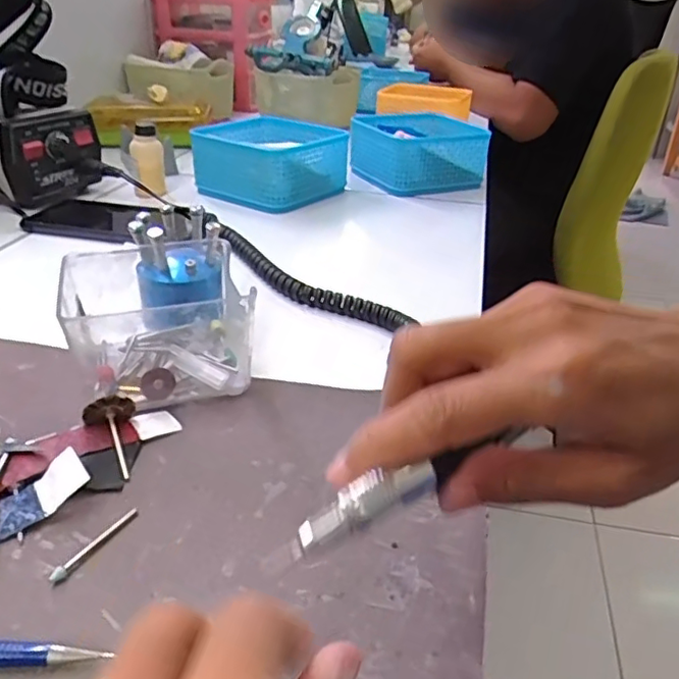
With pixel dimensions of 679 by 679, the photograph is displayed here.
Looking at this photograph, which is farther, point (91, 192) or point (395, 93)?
point (395, 93)

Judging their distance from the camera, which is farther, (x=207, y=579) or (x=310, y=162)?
(x=310, y=162)

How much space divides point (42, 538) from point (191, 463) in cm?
6.8

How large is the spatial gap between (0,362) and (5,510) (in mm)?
133

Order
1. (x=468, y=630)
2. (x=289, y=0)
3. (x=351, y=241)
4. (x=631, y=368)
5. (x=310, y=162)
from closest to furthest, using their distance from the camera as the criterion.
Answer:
1. (x=631, y=368)
2. (x=468, y=630)
3. (x=310, y=162)
4. (x=351, y=241)
5. (x=289, y=0)

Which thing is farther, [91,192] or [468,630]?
[91,192]

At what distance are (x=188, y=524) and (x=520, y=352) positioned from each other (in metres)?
0.158

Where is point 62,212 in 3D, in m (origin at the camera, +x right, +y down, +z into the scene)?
(-0.287, -0.132, 0.640)

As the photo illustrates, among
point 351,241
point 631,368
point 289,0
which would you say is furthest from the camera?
point 289,0

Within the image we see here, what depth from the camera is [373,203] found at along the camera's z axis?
0.669 metres

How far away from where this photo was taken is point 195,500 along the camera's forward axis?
276mm

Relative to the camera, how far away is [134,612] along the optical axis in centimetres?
22.7

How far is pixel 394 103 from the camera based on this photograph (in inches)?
36.89

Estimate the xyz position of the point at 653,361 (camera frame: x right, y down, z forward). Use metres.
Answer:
(0.104, 0.007, 0.200)

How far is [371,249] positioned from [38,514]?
0.487 meters

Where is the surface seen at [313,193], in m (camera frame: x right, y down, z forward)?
(-0.027, -0.154, 0.638)

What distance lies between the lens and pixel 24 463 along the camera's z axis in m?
0.281

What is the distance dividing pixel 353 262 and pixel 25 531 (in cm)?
49.2

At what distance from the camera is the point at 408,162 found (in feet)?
2.175

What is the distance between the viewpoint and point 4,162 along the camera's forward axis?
571 millimetres

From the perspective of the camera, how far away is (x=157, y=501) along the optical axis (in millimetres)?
274

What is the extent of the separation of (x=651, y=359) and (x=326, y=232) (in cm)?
51.0

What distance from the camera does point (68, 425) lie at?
31.5cm
